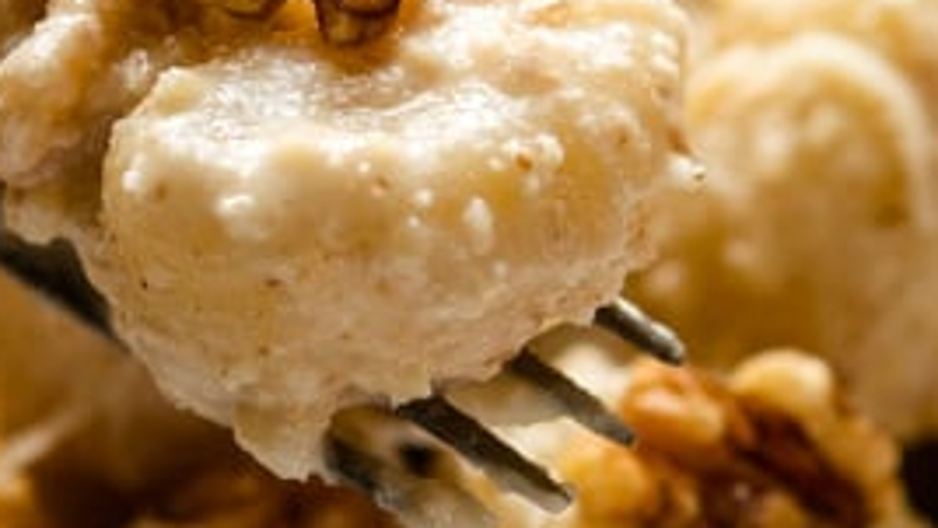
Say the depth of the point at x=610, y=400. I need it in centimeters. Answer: 45.3 cm.
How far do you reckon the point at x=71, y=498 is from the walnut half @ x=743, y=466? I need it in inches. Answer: 2.1 in.
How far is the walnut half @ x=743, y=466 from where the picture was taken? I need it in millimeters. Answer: 444 mm.
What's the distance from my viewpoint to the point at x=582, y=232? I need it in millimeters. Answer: 402 mm.
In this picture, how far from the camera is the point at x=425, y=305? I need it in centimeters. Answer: 39.7 cm.
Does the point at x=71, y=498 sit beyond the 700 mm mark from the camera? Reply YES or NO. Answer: NO.
